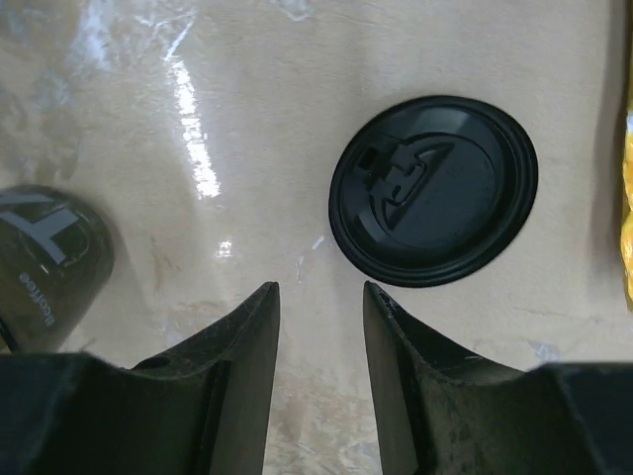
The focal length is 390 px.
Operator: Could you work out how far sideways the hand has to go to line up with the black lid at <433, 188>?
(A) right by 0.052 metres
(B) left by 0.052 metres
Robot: (A)
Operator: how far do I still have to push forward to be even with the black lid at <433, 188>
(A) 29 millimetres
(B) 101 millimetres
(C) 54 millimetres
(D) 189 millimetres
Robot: (C)
